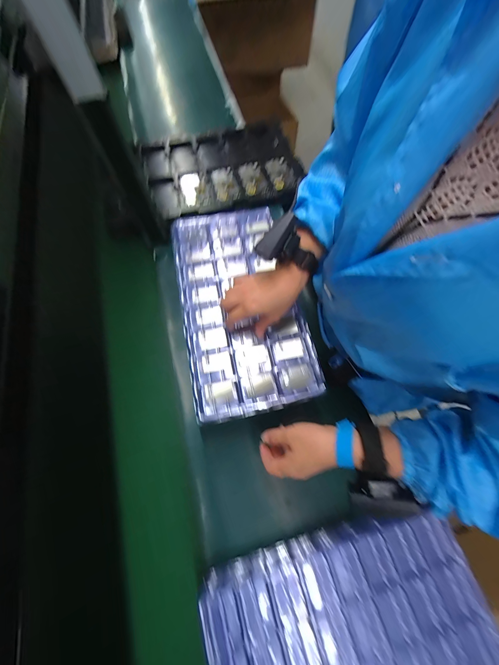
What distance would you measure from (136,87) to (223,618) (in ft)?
5.928

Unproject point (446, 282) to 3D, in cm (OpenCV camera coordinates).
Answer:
(13.1, -3.3, 16.6)

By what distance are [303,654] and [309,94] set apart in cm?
222.8

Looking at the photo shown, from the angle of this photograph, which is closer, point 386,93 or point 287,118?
point 386,93

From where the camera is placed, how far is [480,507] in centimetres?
24.3

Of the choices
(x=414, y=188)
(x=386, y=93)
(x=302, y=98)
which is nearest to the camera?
(x=414, y=188)

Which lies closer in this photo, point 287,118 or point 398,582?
point 398,582

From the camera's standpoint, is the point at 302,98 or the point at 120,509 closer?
the point at 120,509

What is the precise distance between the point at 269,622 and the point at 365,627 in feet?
0.451

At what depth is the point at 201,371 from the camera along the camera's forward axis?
0.414m

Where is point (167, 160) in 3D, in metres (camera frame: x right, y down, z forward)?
(-0.261, -0.549, 0.795)

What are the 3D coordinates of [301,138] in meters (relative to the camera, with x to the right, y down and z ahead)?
(0.355, -1.320, 1.693)

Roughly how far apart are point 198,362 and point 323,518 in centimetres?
35.3

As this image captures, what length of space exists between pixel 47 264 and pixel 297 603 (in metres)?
0.974

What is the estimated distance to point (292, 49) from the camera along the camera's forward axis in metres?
1.241

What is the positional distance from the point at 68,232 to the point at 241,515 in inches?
32.23

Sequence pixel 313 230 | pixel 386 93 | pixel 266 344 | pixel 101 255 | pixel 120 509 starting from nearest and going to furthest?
pixel 386 93 → pixel 313 230 → pixel 266 344 → pixel 120 509 → pixel 101 255

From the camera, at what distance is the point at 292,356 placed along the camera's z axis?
1.386 feet

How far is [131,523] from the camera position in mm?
560

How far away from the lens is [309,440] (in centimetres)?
32.0

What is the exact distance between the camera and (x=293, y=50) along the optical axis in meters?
1.252

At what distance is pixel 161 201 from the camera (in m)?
0.785

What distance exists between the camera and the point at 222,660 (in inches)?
13.17
